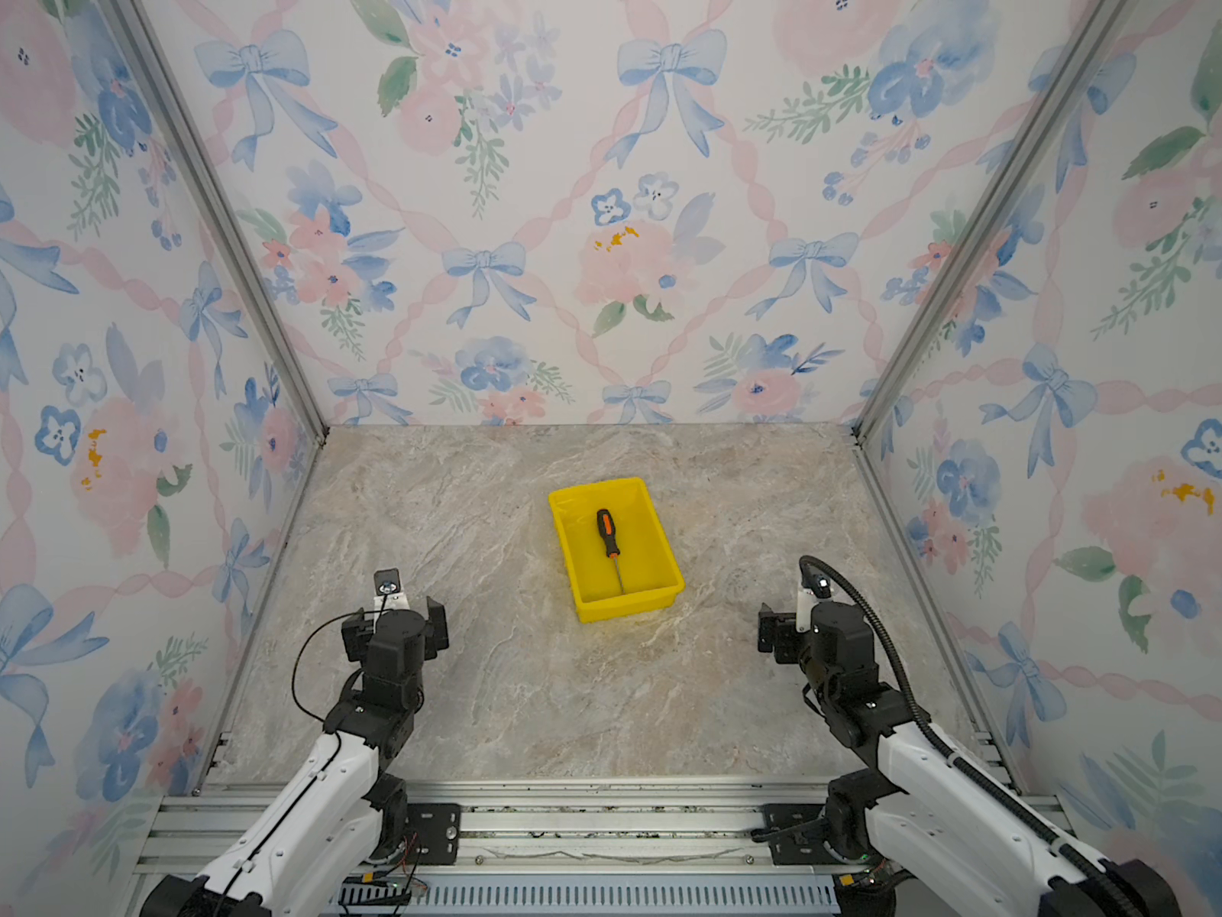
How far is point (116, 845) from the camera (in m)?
0.701
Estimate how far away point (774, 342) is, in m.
1.096
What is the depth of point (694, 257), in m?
0.970
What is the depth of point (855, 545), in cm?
103.7
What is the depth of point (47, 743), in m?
0.598
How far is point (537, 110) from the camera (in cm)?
80.5
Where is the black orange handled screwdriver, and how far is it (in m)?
(606, 523), 1.038 m
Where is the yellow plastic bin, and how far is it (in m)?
(651, 577), 0.999 m
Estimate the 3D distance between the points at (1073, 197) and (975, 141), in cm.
15.5
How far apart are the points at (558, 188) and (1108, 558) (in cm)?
89.3
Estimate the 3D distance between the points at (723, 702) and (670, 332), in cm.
65.7
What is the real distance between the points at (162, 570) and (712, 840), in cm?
82.5
